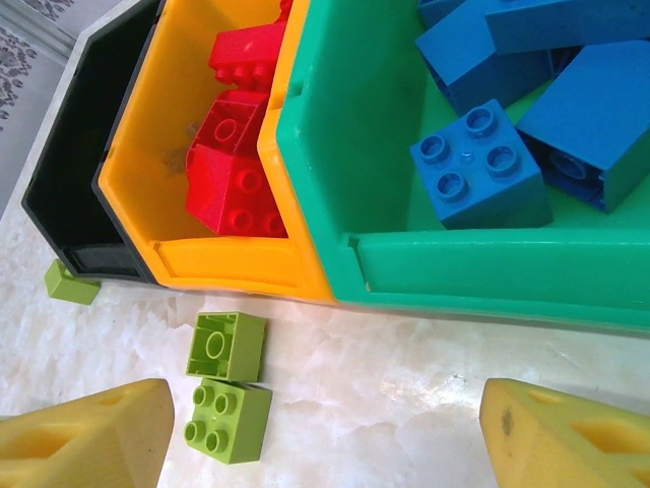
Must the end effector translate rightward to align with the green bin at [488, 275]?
yep

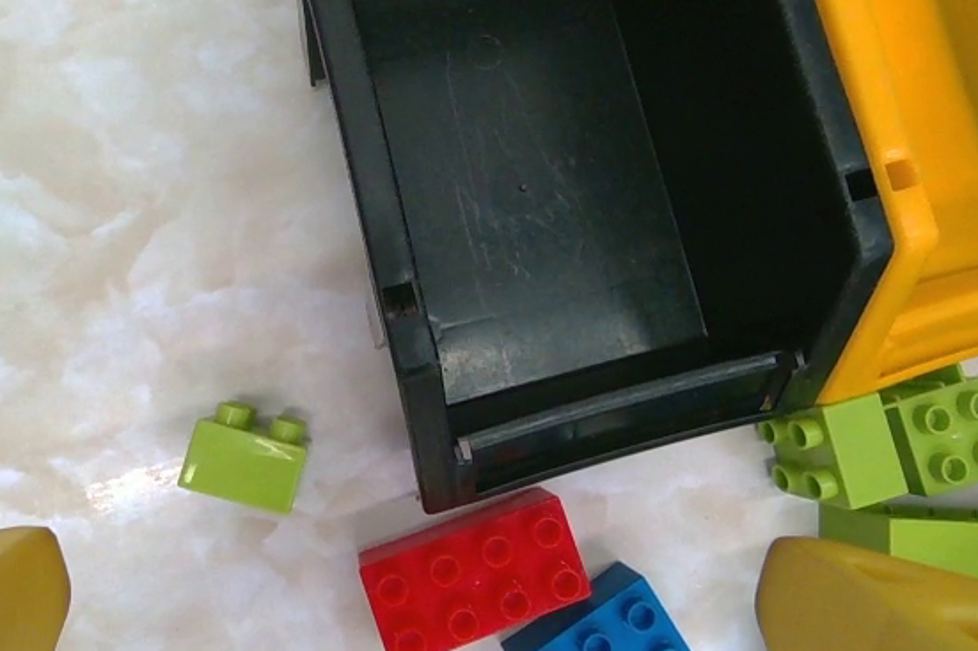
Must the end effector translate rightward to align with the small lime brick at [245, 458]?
nope

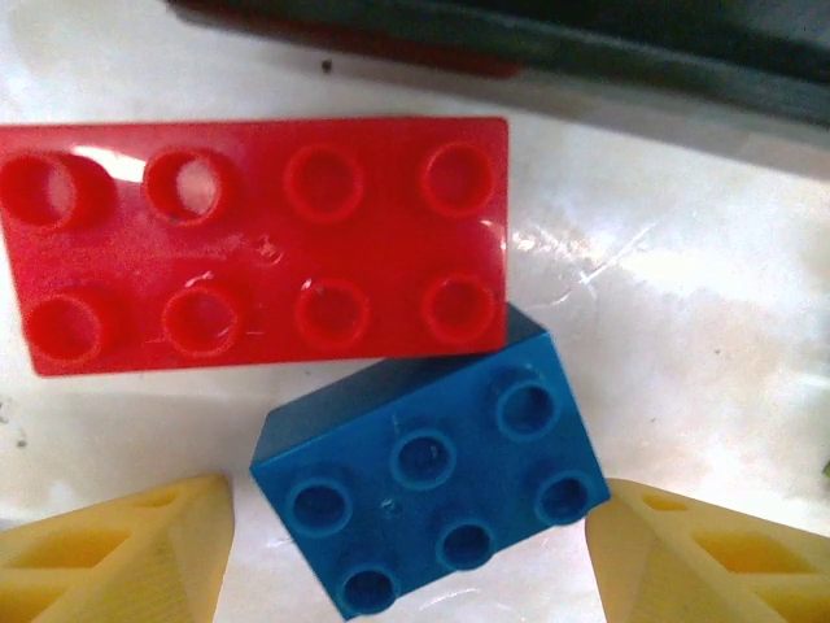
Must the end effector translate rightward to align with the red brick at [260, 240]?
nope

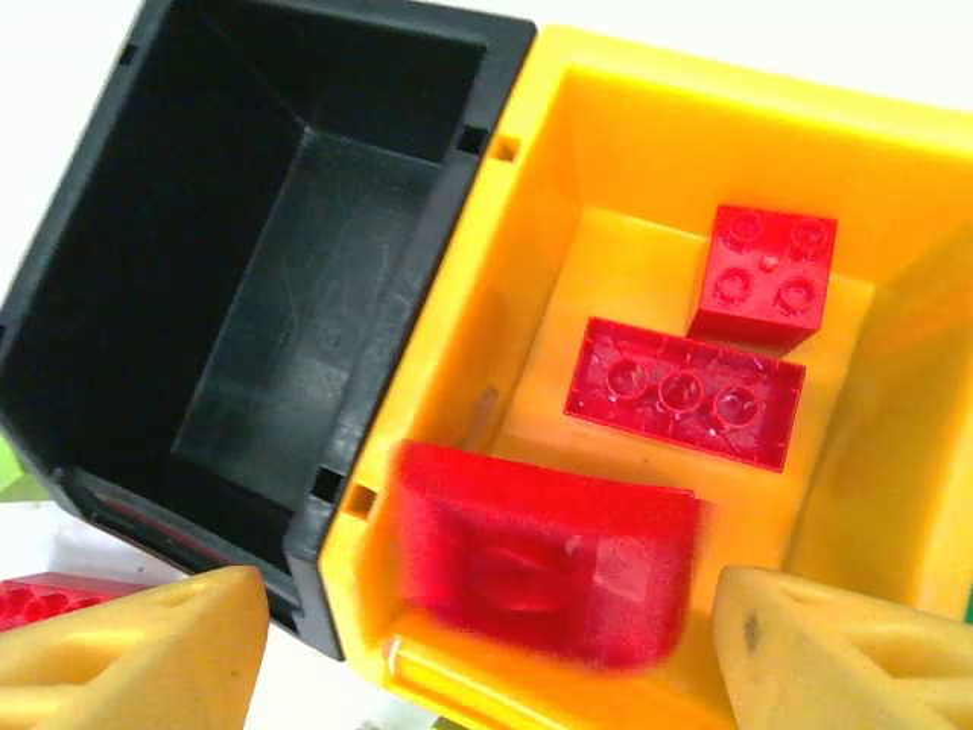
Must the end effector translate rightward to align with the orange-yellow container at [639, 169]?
yep

